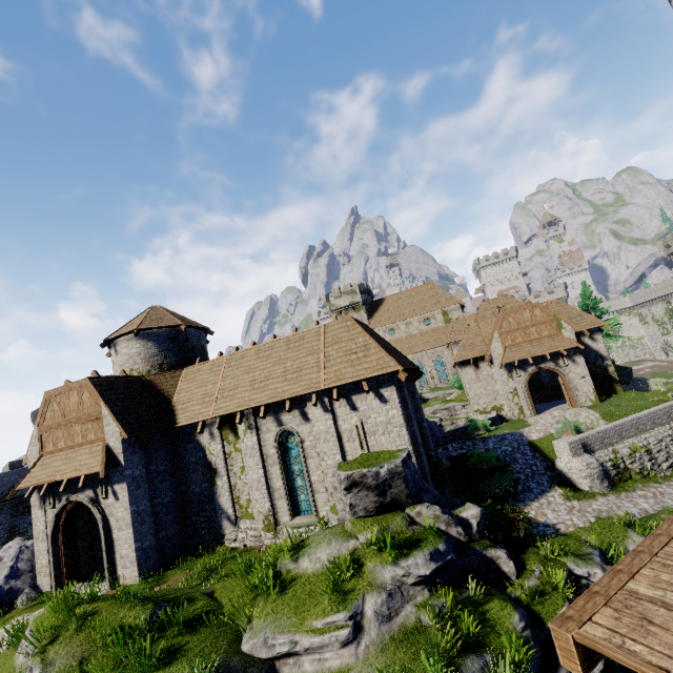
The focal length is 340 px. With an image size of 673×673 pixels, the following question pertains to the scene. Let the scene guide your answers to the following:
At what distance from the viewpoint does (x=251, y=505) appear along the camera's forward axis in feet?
51.2

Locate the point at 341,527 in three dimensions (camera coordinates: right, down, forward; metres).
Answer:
(0.15, 6.04, 10.65)

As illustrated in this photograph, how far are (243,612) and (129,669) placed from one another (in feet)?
8.23

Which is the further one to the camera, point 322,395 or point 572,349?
point 572,349

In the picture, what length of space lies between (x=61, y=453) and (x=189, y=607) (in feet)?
36.3

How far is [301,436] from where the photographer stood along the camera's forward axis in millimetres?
15297

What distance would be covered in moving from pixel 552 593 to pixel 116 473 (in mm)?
16793

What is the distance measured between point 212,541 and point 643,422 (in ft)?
83.6

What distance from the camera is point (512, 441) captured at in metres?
22.8

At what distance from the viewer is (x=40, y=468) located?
15.9m

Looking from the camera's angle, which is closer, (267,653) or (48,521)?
(267,653)

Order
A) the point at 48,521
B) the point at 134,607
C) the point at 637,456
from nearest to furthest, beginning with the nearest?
the point at 134,607 < the point at 48,521 < the point at 637,456

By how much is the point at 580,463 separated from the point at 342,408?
13.7 m

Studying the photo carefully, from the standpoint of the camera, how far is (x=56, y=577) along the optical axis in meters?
15.2

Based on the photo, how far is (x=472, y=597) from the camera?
30.0 ft

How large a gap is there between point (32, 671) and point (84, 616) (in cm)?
123

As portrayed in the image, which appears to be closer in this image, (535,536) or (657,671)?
(657,671)

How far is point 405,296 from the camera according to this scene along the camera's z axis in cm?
5869

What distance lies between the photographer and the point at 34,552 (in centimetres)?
1711

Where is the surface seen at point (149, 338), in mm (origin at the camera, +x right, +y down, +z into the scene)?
(-10938, 92, 19719)

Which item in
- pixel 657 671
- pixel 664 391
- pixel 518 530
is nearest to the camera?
pixel 657 671

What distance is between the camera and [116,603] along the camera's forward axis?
943 cm

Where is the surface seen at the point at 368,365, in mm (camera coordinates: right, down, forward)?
(1364, 1230, 14312)
